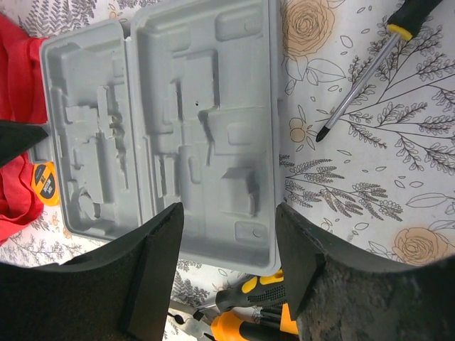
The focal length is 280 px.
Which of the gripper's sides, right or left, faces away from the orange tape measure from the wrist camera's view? right
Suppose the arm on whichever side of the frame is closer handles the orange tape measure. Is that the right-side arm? no
